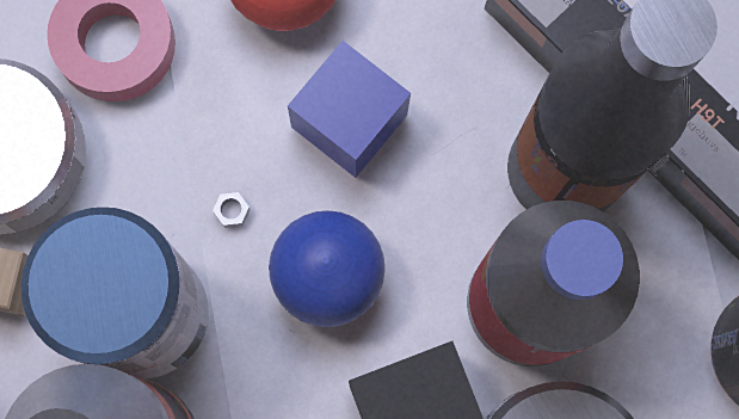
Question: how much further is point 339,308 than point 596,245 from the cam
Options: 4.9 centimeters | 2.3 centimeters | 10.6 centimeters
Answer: 10.6 centimeters

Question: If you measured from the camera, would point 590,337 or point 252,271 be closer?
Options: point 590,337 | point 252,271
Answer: point 590,337

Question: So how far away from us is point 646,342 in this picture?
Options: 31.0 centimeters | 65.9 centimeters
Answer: 65.9 centimeters

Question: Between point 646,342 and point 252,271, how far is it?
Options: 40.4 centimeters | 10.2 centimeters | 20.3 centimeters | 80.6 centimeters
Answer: 20.3 centimeters

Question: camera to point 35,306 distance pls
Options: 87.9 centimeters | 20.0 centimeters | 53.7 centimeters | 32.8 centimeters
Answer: 53.7 centimeters

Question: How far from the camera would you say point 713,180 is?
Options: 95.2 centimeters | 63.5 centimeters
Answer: 63.5 centimeters

